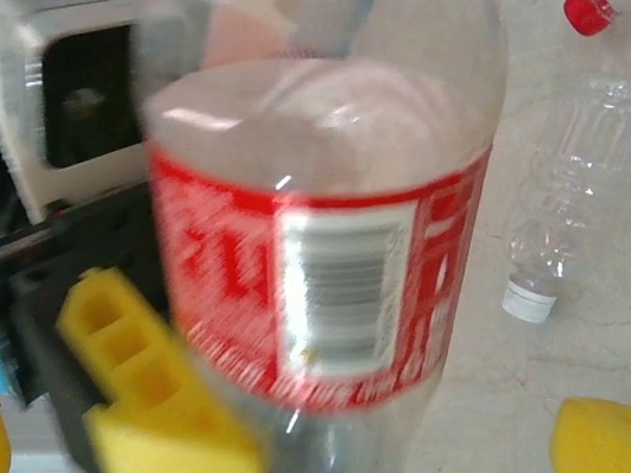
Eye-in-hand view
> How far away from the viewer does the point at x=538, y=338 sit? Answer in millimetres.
It's about 396 millimetres away.
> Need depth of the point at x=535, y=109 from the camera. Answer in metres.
It's about 0.447 metres away.
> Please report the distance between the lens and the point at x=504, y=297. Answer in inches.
15.3 inches, roughly.
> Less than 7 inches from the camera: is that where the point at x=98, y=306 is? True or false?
true
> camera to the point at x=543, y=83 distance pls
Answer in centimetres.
It's 44.7 centimetres away.
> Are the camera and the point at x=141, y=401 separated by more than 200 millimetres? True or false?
false
